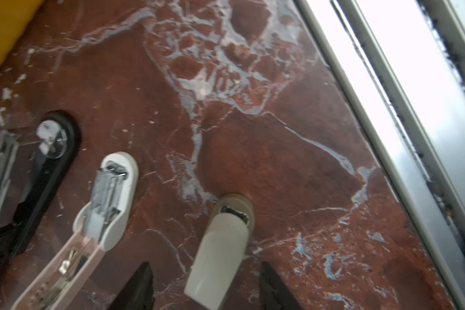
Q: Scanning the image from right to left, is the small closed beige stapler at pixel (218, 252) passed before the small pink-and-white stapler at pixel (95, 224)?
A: yes
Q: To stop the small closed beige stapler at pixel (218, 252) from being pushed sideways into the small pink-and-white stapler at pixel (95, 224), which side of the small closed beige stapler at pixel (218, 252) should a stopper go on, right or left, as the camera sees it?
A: left
